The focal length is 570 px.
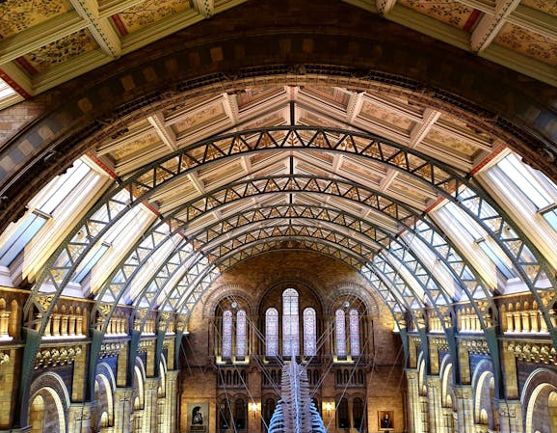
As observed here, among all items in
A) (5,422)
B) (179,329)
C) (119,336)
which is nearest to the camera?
(5,422)

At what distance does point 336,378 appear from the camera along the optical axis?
42.9 metres

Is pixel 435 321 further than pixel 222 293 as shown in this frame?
No

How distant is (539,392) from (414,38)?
48.1 ft

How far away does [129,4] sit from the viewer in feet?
32.3

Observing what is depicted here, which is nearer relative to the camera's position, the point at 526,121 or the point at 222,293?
the point at 526,121

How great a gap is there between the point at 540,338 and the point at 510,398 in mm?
3834

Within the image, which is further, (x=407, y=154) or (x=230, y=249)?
(x=230, y=249)

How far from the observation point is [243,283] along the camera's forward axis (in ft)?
144

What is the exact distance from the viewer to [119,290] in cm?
2378

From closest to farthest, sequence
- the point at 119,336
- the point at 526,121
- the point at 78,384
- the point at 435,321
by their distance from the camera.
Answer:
the point at 526,121 < the point at 78,384 < the point at 119,336 < the point at 435,321

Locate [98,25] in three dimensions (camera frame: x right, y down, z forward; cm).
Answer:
(-316, -336, 1015)

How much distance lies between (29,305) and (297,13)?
39.9 ft

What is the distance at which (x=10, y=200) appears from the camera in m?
10.7

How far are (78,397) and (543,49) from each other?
19951mm

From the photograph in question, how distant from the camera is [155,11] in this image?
35.4 feet

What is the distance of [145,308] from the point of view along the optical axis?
31.7 meters

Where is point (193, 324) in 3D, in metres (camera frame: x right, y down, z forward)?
(-6.44, 8.17, 43.77)

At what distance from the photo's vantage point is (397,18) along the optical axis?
35.9ft

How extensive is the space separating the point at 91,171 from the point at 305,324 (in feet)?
98.0

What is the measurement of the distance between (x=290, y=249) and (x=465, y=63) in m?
33.0

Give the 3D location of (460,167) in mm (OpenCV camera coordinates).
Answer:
(5244, -1418, 16302)

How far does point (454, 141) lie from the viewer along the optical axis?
50.7ft
